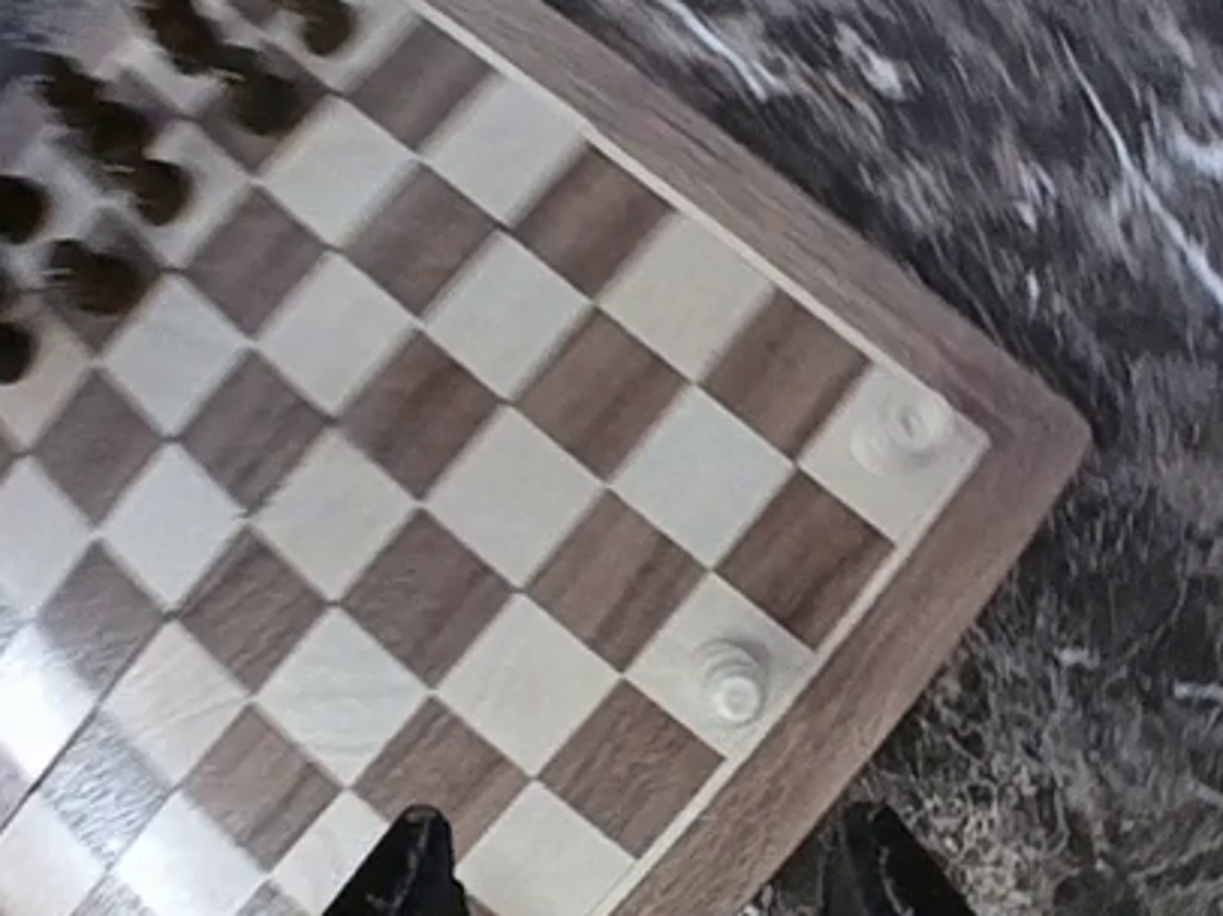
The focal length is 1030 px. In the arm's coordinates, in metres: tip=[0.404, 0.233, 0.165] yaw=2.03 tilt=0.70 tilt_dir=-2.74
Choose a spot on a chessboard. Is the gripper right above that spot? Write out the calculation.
Chessboard: pixel (372, 417)
Where the gripper would land: (615, 711)
Gap right in the image ~ -0.057 m
Gap up in the image ~ 0.066 m
Image right, in the arm's axes = (cos(yaw), sin(yaw)) = (cos(2.03), sin(2.03)) = (-0.443, 0.896)
Image up, in the arm's axes = (-sin(yaw), cos(yaw)) = (-0.896, -0.443)
Move = gap right * image right + gap up * image up = -0.057 * (-0.443, 0.896) + 0.066 * (-0.896, -0.443) = (-0.034, -0.080) m
Target = tip + move = (0.404, 0.233) + (-0.034, -0.080) = (0.370, 0.153) m
Length of the move = sqrt((-0.034)**2 + (-0.080)**2) = 0.087 m
Lined up (within 0.02 m)? 0.087 >= 0.02, so no
